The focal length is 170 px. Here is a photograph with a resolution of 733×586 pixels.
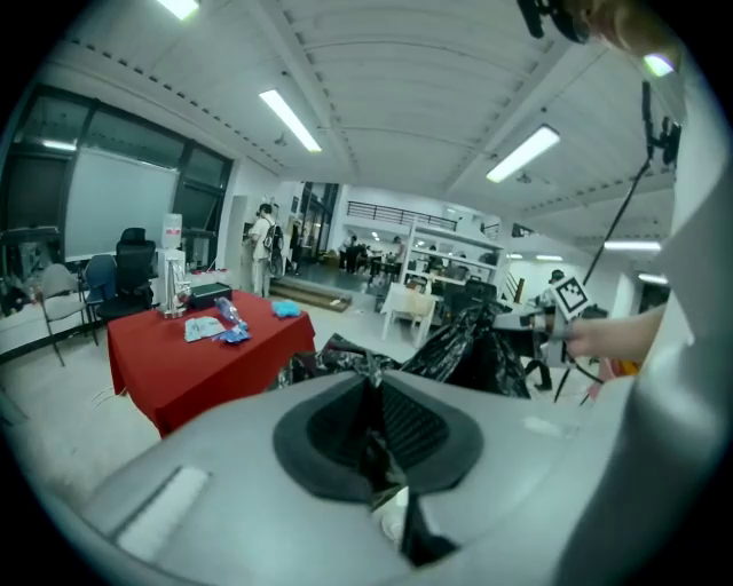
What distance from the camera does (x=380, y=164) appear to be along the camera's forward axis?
291.5 centimetres

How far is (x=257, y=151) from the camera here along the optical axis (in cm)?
248.5

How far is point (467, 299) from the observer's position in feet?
4.860

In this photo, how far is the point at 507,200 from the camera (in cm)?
287.3

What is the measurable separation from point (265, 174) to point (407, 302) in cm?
391.5

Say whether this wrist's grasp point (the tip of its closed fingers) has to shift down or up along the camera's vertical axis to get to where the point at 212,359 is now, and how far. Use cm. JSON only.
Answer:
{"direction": "down", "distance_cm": 17.2}

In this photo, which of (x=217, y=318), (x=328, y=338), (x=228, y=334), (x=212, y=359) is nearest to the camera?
(x=212, y=359)

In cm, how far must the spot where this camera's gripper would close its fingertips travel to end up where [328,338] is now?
226.6

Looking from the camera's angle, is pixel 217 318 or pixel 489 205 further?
pixel 489 205

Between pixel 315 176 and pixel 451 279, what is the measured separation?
11.980 feet

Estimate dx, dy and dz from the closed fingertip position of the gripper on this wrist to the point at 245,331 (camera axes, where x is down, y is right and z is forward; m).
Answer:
(0.125, -0.512, 0.504)

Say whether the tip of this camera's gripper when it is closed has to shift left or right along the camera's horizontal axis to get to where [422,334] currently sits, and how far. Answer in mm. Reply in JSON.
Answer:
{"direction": "right", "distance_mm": 763}

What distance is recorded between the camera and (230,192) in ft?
8.030

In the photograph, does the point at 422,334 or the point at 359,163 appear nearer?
the point at 422,334

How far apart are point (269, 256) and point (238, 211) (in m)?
1.099

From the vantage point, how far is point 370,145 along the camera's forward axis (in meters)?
2.341

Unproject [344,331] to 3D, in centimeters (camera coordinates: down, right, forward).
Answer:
(64.2, -35.5, 249.8)

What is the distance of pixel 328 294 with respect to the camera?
11.904 ft

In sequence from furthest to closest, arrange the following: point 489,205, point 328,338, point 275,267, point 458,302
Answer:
point 489,205
point 275,267
point 328,338
point 458,302

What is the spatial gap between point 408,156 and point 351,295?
9.621ft

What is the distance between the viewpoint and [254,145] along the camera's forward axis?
7.730ft

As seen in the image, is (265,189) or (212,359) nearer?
(212,359)

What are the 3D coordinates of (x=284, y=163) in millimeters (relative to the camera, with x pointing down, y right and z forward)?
(-2827, -1883, 3171)

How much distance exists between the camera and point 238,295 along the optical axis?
3.068 ft

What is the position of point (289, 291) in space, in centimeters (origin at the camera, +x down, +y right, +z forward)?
(6.6, -166.2, 344.8)

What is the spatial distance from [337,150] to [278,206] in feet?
6.170

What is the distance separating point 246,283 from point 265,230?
3.826 ft
